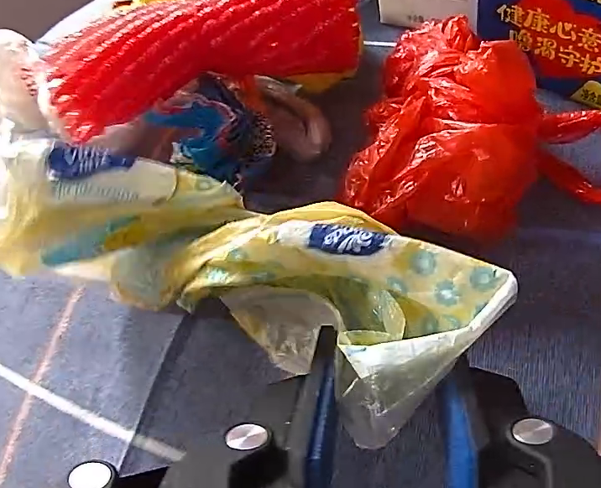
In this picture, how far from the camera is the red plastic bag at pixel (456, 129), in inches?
Approximately 5.1 inches.
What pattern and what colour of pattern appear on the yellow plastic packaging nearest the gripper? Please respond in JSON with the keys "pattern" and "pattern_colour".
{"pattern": "dots", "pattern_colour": "teal"}
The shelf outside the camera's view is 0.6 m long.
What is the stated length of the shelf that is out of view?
0.6 m
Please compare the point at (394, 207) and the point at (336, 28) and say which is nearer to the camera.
It looks like the point at (394, 207) is nearer.
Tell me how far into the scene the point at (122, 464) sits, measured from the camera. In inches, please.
The camera is 5.6 inches from the point at (122, 464).
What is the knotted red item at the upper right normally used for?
It is normally used for carrying or holding goods.
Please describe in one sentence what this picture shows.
A gripper is positioned at a twisted piece of patterned plastic packaging on a dark, lined surface, with bright red items and a printed box behind it.
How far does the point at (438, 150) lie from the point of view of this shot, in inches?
It's roughly 5.1 inches from the lens.
